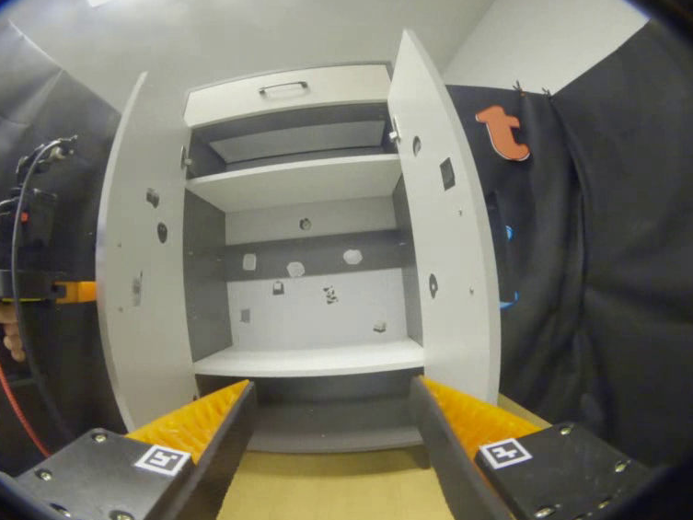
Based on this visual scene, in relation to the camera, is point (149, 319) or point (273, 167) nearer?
point (149, 319)

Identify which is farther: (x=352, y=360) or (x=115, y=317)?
(x=352, y=360)

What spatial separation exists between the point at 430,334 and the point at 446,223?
0.22 meters

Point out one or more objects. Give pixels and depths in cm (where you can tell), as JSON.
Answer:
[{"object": "shoe cabinet", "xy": [290, 93], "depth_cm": 55.8}, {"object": "floor", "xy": [329, 512]}]

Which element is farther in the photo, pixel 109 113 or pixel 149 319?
pixel 109 113

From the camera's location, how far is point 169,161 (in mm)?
477

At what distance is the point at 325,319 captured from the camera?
31.55 inches

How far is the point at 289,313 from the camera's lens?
2.634 feet

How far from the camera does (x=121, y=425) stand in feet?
1.99

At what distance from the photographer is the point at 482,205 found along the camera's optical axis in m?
0.27

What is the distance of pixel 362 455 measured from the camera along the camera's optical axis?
0.57 m

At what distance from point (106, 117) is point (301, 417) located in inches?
51.20

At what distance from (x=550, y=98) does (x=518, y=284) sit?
1.01 m

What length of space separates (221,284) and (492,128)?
44.14 inches

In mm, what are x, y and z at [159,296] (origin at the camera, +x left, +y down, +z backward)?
(309, 70, -415)

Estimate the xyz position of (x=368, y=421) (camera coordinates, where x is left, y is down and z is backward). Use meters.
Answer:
(-0.060, 0.449, -0.626)

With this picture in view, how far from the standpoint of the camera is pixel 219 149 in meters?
0.70

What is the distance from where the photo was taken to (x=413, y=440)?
1.652ft
